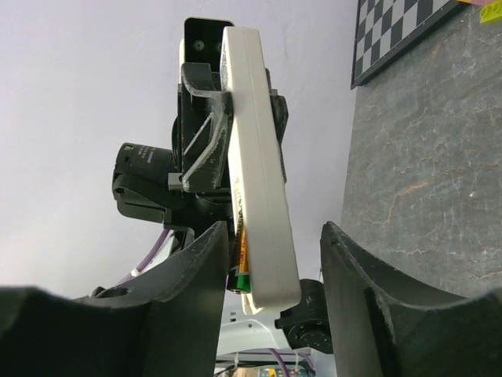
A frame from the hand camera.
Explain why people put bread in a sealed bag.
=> A sealed bag keeps the bread from drying out and going stale quickly.
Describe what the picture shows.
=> Black gripper fingers are near a long white object in front of a black mechanical device, with a grey surface and part of a checkered board to the right.
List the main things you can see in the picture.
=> Black gripper fingers, white rectangular object, black clamp-like device, checkered board, grey surface
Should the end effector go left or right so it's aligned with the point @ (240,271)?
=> The lateral correction needed for the point @ (240,271) is to the left.
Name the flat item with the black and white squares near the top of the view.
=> A checkered board
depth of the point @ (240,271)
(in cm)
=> The point @ (240,271) is at a depth of 13.5 centimetres.
